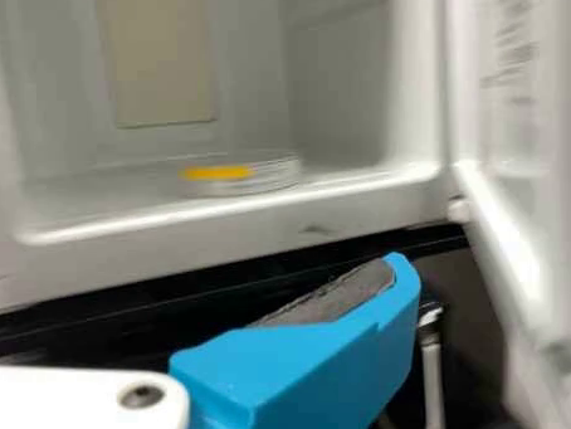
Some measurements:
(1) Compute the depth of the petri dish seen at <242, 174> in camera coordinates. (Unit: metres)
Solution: 0.348
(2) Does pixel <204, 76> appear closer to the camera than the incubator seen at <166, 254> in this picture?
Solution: no
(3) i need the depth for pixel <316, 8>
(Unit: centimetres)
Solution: 51.5
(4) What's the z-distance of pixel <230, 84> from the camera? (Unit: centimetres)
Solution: 57.5
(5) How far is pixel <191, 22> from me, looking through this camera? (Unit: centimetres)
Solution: 55.4
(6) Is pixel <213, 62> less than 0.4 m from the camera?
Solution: no
